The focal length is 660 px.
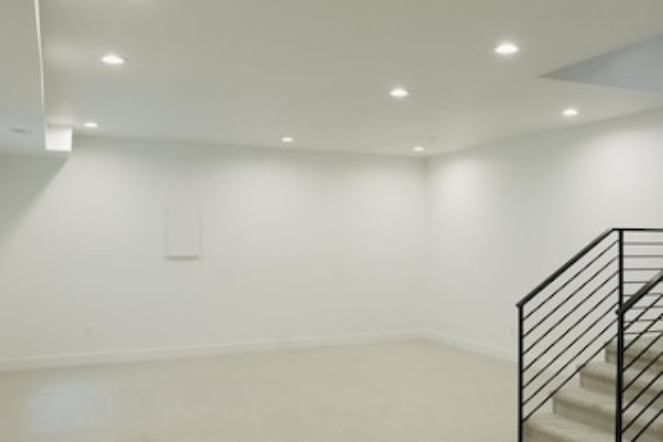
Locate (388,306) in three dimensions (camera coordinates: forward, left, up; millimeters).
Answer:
(9147, -812, -1207)

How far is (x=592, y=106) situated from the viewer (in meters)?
5.54

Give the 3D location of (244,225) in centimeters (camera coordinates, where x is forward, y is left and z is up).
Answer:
(849, 107, -6)

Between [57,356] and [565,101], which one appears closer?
[565,101]

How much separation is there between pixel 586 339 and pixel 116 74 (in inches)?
196

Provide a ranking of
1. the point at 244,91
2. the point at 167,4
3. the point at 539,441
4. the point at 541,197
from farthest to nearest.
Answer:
the point at 541,197
the point at 244,91
the point at 539,441
the point at 167,4

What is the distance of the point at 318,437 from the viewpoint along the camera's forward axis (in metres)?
4.81

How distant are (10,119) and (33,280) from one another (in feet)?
8.77

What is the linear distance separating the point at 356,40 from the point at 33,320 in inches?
218

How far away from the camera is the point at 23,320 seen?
7.61 m

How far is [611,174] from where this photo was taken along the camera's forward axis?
240 inches

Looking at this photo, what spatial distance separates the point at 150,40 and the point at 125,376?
4.26 m

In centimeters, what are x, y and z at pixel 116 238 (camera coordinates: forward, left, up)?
(797, 248, -21)

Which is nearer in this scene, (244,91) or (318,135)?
(244,91)

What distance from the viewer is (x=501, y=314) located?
7.60m

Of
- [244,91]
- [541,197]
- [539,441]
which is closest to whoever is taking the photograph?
[539,441]

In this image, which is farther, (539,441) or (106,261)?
(106,261)

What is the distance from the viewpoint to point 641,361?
432 cm

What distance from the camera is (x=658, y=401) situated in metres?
3.99

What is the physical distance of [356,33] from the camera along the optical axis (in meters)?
3.73

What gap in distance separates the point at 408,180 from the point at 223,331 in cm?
325

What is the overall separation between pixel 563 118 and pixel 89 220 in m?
5.36

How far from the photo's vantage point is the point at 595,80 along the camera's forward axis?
4.66 metres
